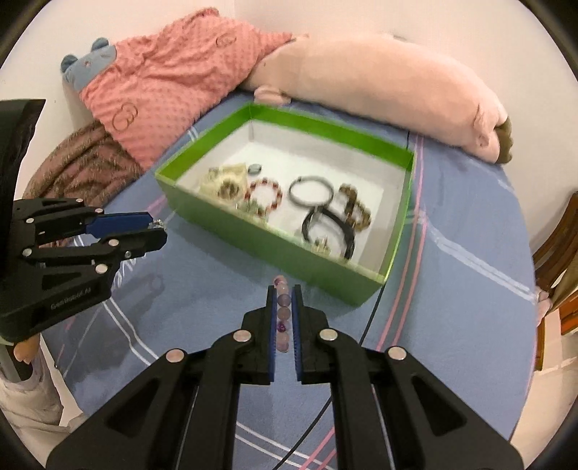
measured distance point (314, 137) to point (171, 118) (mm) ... 277
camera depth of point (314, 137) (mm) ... 313
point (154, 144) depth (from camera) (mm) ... 325
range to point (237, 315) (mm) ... 213
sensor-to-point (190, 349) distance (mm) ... 191
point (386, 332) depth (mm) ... 198
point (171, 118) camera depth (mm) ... 343
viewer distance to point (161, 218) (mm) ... 282
